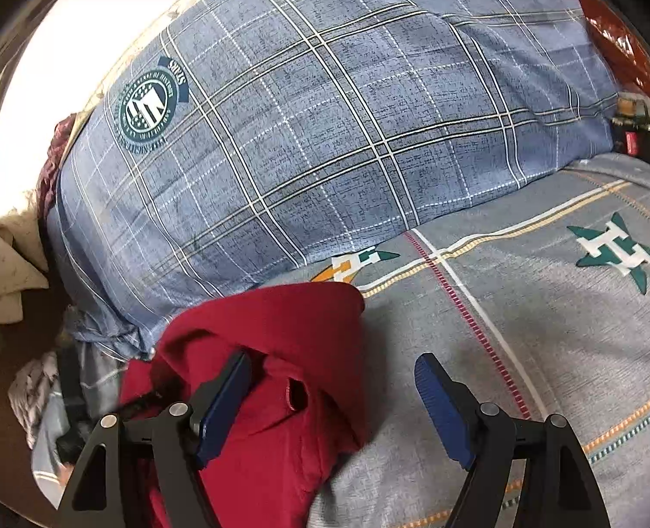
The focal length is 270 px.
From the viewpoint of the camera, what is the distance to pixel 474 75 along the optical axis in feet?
0.645

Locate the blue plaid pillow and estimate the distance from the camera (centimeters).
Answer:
(324, 139), 26.2 centimeters

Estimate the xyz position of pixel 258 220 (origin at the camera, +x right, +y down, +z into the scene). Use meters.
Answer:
(-0.079, -0.052, 0.308)

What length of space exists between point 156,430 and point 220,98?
310 millimetres

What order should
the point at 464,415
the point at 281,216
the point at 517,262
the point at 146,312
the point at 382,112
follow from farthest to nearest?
the point at 146,312, the point at 281,216, the point at 382,112, the point at 517,262, the point at 464,415

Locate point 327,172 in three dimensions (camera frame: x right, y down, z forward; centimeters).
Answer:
(0.2, -9.9, 27.7)

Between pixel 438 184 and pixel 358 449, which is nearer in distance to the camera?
pixel 358 449

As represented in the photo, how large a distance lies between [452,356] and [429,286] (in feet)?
0.246

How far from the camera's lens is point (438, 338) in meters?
0.185

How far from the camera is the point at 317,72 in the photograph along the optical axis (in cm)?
22.6

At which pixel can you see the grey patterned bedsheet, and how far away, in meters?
[540, 333], 0.138 meters

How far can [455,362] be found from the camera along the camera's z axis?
16.4 centimetres

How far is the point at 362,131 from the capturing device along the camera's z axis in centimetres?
25.3

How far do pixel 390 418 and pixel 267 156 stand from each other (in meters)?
0.276

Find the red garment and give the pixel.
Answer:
[281,333]

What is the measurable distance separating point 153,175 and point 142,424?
1.067 feet

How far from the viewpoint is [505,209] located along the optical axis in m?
0.241

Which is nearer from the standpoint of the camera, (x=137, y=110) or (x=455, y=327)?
(x=455, y=327)

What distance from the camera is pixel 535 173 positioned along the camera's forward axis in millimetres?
229

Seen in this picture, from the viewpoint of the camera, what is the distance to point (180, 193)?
0.975 ft
